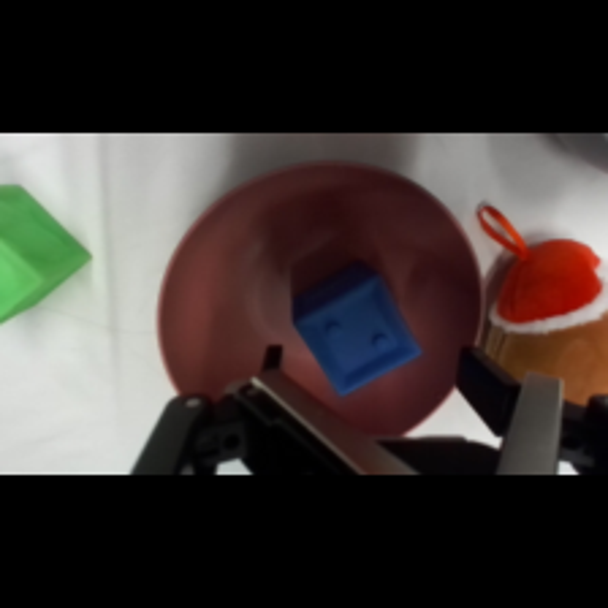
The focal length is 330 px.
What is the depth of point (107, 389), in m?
0.242
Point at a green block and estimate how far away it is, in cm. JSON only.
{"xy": [36, 253], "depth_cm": 17.1}
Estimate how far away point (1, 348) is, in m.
0.223
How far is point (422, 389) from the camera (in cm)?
21.0
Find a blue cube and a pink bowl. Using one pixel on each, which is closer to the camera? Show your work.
Blue cube: pixel (351, 324), depth ~ 17.9 cm
Pink bowl: pixel (226, 289), depth ~ 21.4 cm
Compare the depths: 17.9 < 21.4
Closer to the camera: blue cube
